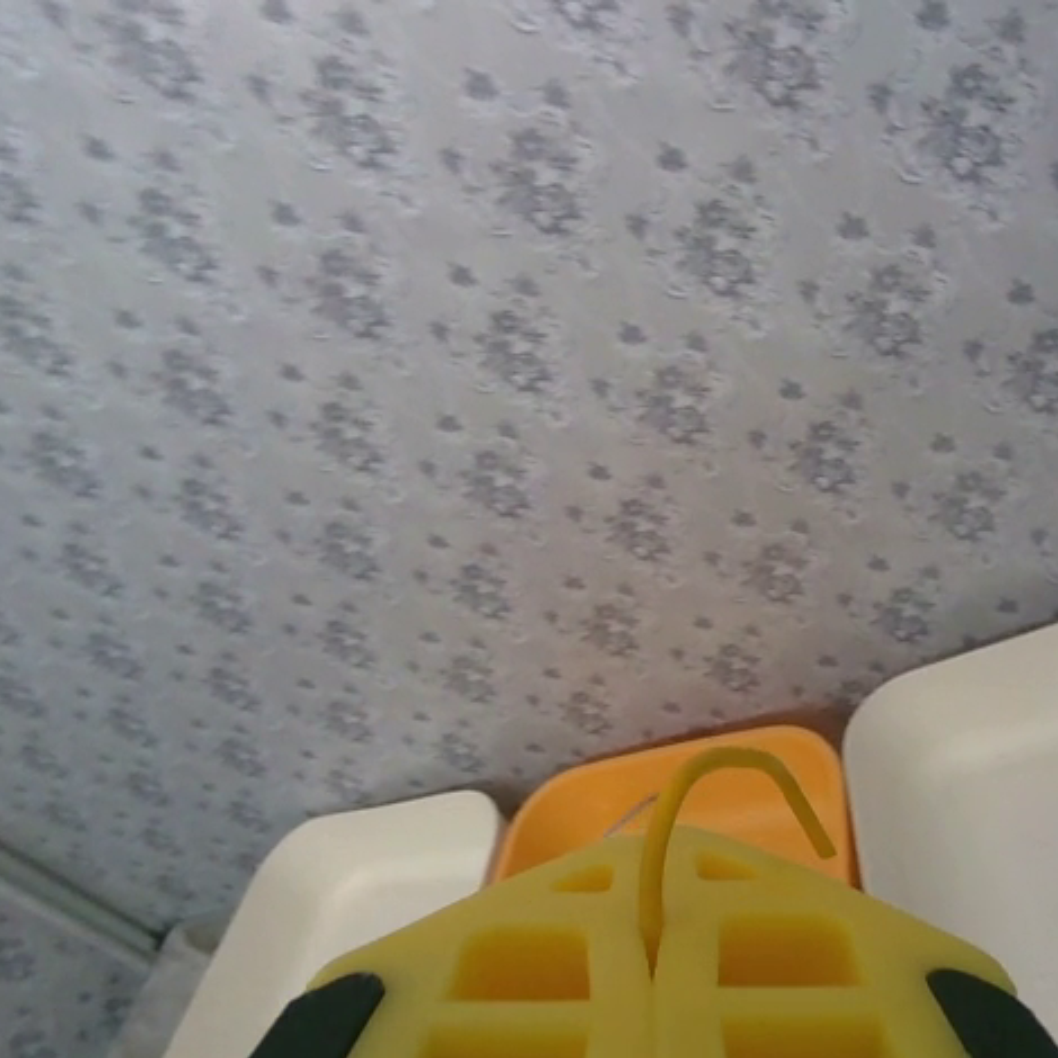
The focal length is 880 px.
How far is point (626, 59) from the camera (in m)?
0.36
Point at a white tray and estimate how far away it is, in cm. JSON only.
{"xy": [352, 876], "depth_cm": 75.7}
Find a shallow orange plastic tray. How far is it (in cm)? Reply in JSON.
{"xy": [597, 800], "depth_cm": 62.9}
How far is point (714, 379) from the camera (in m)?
0.45
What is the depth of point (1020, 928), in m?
0.47
